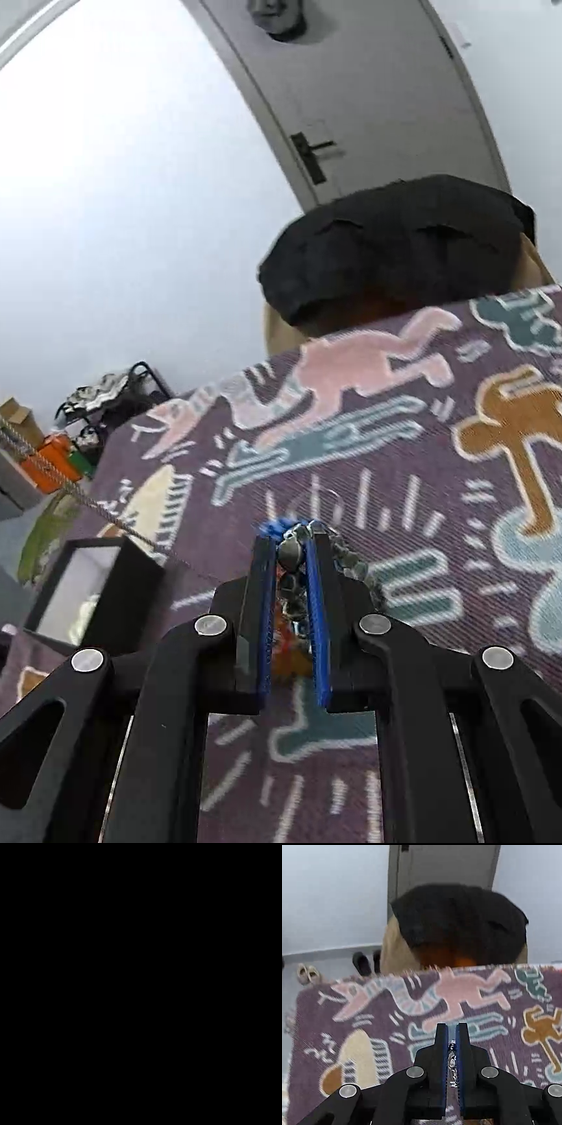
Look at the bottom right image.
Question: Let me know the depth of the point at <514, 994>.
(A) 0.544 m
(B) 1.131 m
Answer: (A) 0.544 m

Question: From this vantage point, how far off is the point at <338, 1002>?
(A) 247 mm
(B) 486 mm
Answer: (B) 486 mm

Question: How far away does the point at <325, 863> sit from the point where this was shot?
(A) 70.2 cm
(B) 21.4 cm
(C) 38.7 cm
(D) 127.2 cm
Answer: (D) 127.2 cm

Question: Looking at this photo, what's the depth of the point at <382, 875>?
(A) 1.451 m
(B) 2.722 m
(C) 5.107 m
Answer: (A) 1.451 m

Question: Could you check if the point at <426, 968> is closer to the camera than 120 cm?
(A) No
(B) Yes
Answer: (B) Yes

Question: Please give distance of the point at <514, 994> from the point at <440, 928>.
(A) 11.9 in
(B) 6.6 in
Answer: (A) 11.9 in

